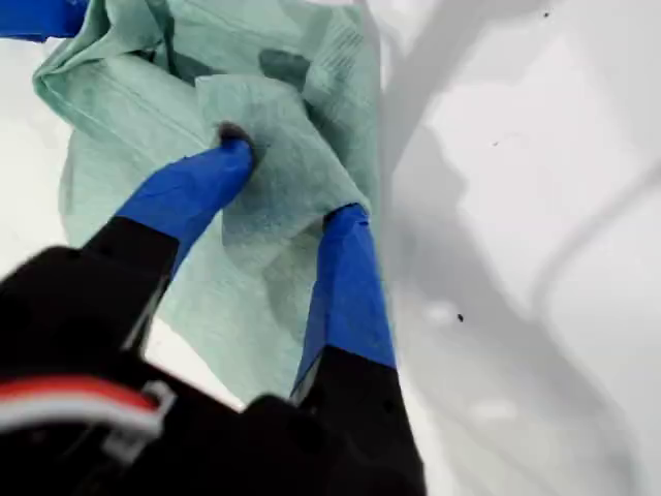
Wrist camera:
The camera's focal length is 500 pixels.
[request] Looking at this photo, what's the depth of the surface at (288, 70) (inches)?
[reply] 7.4 inches
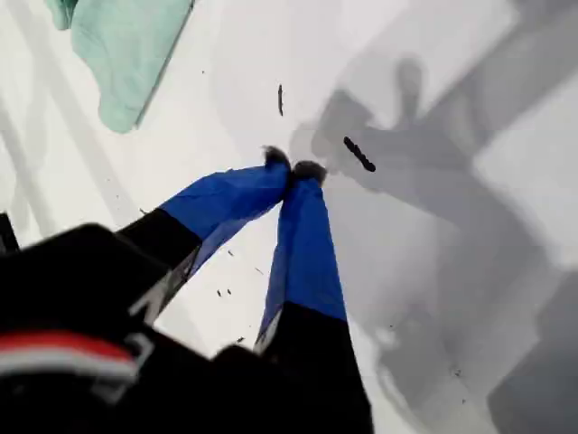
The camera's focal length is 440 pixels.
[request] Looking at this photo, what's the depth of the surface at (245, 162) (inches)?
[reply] 8.3 inches
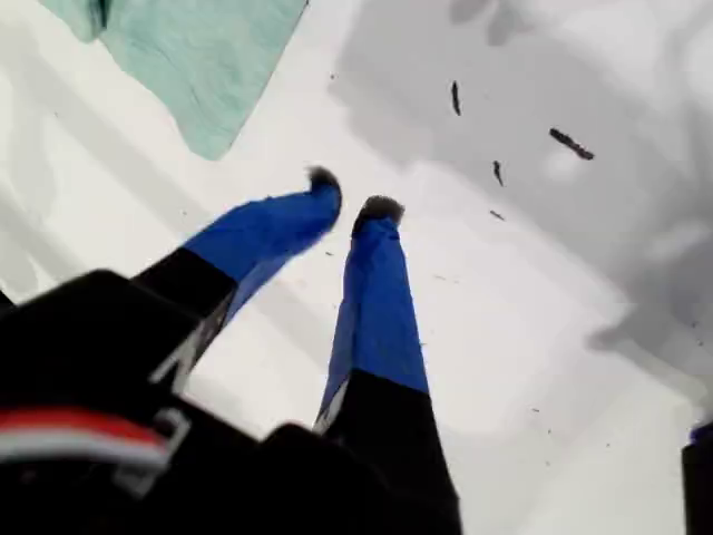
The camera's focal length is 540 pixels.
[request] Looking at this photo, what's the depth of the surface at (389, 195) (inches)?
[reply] 9.7 inches
